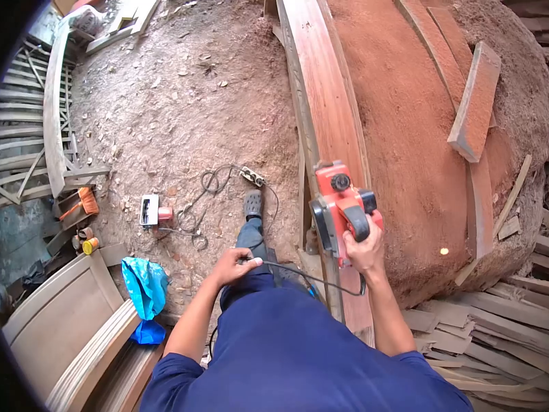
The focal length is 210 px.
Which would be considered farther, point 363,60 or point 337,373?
point 363,60

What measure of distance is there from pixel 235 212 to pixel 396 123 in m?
1.084

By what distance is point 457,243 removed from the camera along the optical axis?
649mm

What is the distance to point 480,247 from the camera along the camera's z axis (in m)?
0.538

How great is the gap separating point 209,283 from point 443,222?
0.845 metres

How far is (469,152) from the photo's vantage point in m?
0.453

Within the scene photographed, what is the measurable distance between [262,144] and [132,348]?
176.6 centimetres

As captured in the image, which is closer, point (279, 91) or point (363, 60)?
point (363, 60)

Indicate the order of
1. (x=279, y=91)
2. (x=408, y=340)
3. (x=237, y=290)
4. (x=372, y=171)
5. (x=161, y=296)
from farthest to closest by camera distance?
(x=161, y=296)
(x=279, y=91)
(x=372, y=171)
(x=237, y=290)
(x=408, y=340)

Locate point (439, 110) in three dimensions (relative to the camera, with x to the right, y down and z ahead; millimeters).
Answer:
(556, -336, 507)

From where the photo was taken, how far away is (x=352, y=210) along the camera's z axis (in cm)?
40.0

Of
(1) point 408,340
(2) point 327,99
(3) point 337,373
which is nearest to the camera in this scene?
(3) point 337,373

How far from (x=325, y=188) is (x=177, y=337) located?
0.468m

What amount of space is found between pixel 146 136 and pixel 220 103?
22.81 inches

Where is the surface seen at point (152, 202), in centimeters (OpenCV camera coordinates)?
(-83.5, -2.5, 126.8)

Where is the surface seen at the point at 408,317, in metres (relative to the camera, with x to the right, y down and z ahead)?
(0.867, 0.757, 1.053)

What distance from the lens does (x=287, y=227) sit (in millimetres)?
1387

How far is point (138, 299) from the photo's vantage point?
44.86 inches

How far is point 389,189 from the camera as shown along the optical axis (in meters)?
0.698

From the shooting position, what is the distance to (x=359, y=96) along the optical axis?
0.635 meters

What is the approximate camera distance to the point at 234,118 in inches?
49.78

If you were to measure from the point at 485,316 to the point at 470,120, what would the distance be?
1.616m

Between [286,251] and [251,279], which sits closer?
[251,279]
